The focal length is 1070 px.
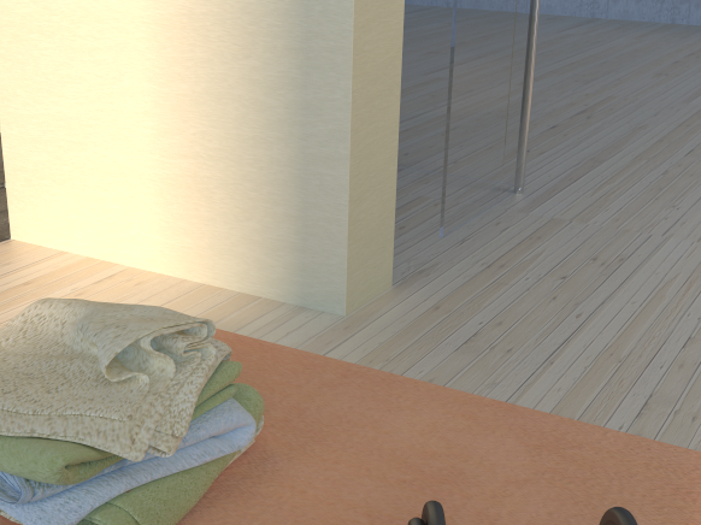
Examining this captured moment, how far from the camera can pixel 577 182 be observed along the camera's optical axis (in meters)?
3.04

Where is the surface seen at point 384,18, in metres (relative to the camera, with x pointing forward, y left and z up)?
(1.97, -0.06, 0.44)

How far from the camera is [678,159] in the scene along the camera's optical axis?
332 centimetres

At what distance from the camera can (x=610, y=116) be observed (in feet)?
12.9

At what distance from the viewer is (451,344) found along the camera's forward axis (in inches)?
75.9

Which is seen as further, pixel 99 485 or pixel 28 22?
pixel 28 22

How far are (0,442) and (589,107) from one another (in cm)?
321

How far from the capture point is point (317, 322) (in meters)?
2.01

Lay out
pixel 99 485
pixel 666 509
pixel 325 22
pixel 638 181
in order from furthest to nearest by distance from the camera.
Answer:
pixel 638 181 > pixel 325 22 > pixel 666 509 > pixel 99 485

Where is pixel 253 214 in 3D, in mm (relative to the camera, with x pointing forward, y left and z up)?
(2081, 189, 92)

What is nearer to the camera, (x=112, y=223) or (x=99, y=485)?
(x=99, y=485)

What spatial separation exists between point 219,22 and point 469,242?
0.82 metres

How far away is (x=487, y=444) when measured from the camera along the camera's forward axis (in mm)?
1574

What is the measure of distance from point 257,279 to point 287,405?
491 millimetres

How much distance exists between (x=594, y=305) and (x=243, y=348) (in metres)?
0.72

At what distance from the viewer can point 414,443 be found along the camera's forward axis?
157 centimetres

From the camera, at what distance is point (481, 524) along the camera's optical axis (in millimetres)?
1374

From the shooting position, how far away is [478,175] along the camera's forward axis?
260 centimetres

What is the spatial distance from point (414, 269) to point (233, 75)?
59 cm

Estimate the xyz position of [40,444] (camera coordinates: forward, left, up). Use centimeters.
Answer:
(125, 37, -22)

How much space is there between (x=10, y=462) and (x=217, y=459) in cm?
28

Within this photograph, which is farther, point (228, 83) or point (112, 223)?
point (112, 223)

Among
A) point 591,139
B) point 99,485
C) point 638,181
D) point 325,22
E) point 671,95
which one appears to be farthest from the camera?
point 671,95
